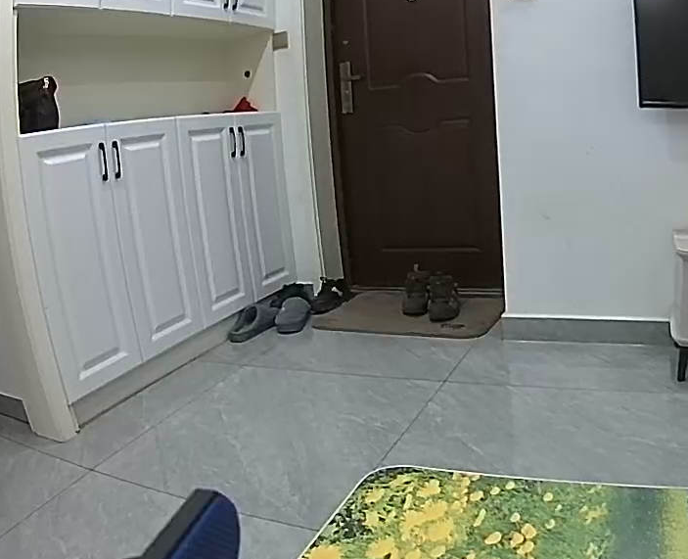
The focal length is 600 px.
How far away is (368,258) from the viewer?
3.029 m

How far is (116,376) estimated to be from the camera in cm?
198.2

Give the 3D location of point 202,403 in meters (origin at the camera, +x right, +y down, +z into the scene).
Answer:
(-0.487, 0.401, 1.953)

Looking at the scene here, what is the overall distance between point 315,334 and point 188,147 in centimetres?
92.8

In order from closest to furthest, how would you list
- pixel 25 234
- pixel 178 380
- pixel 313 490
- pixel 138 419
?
pixel 313 490
pixel 25 234
pixel 138 419
pixel 178 380

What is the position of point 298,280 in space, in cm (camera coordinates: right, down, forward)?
(-22.9, 0.4, 297.9)

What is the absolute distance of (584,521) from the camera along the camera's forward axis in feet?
1.415

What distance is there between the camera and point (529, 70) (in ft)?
6.185

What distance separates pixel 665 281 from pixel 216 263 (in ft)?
5.667

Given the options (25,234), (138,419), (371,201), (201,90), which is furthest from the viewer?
(371,201)

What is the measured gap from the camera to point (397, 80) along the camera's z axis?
2.763 metres

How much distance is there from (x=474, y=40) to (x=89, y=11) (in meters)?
1.646

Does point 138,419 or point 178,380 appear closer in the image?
point 138,419

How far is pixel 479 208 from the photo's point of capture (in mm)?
2677

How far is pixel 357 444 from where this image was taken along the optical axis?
5.089ft

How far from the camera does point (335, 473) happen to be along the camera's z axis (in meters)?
1.430

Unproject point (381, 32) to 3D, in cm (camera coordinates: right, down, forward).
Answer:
(13.3, -119.3, 275.3)

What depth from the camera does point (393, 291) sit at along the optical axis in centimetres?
293.7

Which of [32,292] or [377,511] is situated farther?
[32,292]

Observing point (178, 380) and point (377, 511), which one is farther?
point (178, 380)

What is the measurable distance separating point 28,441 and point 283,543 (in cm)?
114.0

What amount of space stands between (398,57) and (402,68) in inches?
2.32

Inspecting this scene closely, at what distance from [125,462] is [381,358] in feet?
3.194
